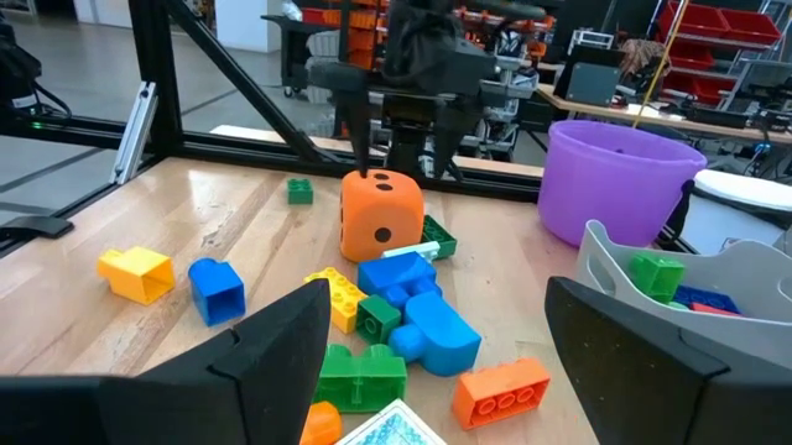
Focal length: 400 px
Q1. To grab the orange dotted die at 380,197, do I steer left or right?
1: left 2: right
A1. 1

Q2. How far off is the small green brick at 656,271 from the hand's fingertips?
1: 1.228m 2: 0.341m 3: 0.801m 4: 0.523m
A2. 2

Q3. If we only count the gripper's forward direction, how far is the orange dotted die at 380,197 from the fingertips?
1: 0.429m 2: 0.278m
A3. 2

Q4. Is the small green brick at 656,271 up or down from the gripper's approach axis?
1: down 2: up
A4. 1

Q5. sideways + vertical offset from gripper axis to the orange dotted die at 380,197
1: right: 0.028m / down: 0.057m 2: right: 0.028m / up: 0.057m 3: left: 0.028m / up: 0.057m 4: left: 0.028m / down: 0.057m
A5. 4

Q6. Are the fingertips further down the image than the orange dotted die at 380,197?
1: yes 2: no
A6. 1

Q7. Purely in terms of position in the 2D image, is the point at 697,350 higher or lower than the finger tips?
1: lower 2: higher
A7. 1

